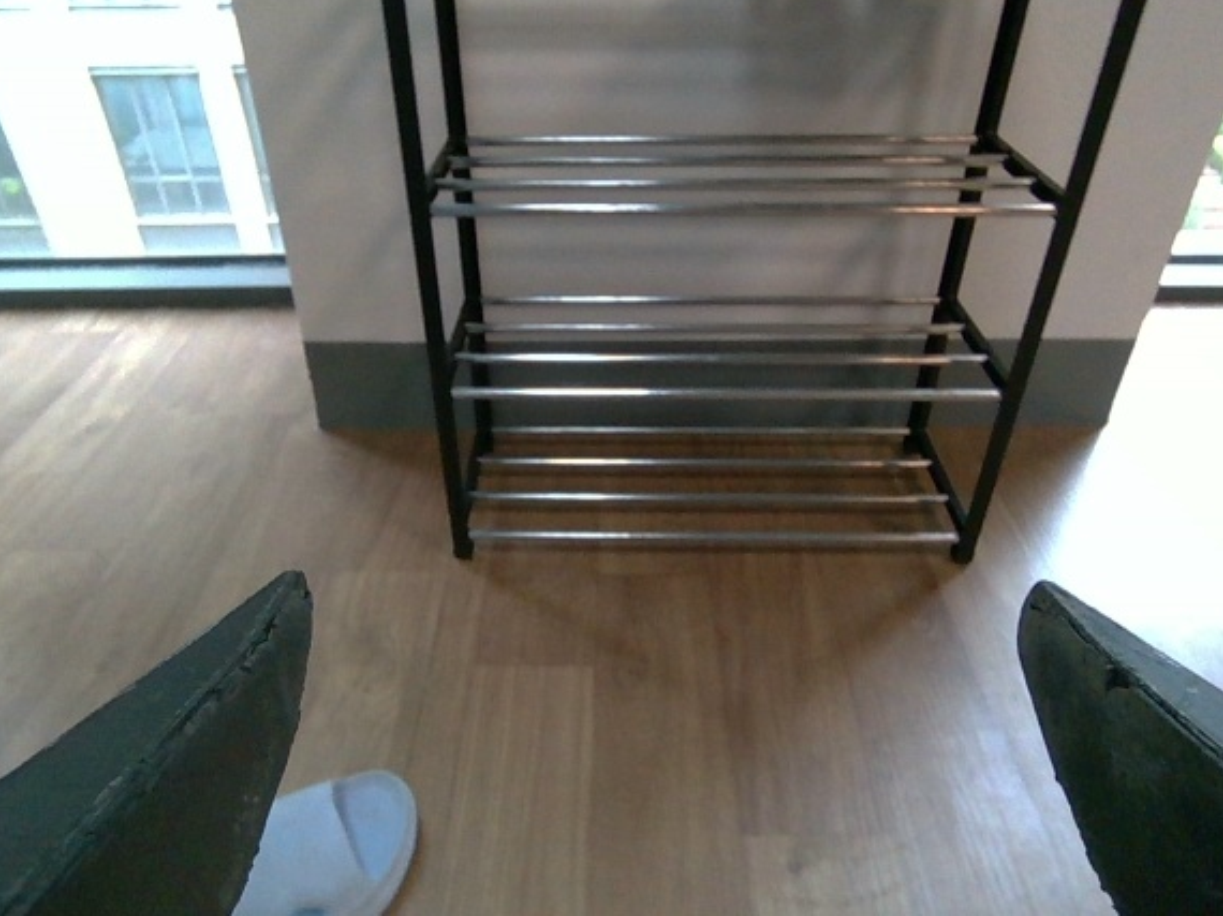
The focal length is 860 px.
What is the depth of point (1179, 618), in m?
0.755
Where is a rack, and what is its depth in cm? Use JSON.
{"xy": [627, 442], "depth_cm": 98.4}
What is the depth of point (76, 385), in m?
1.111
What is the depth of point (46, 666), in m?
0.718
